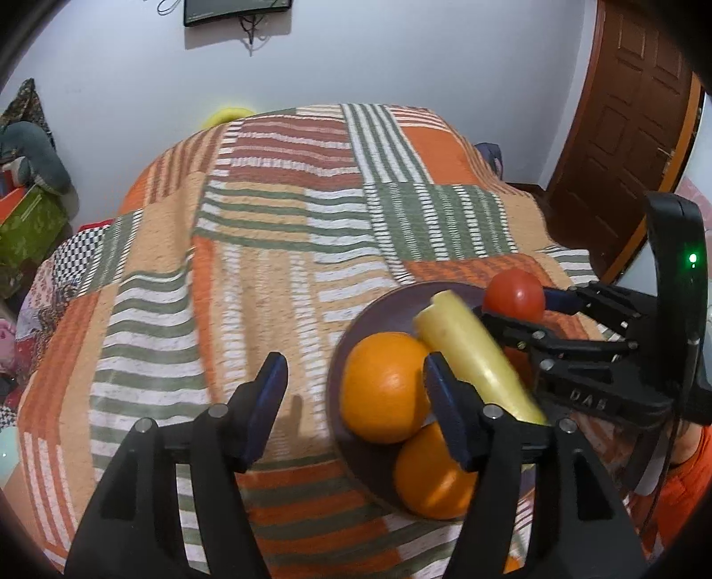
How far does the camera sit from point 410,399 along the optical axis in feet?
0.433

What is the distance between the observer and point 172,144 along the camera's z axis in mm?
842

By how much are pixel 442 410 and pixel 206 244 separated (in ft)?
0.741

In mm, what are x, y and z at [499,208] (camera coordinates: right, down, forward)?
(221, -122, 370)

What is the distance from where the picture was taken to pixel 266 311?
0.216 m

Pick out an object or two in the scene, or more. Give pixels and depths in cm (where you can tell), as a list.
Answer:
- dark plate (387, 307): 21.7 cm
- wooden door (623, 134)
- pale yellow banana (472, 352): 13.6 cm
- patchwork bedspread (276, 250): 25.8 cm

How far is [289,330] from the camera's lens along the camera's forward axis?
0.704 feet

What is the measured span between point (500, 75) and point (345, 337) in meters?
1.633

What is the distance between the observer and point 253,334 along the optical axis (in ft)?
0.631

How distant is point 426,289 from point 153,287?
25.8 cm

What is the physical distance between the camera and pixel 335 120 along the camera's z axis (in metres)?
0.413

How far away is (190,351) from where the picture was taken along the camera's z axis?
19.0 centimetres

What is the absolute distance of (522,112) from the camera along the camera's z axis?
3.957ft

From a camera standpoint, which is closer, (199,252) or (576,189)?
(199,252)

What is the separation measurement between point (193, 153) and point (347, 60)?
947 millimetres

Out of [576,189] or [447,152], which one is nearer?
[447,152]

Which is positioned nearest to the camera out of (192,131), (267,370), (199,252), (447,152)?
(267,370)

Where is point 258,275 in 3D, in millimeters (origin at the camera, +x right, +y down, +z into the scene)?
(-88, -11, 234)
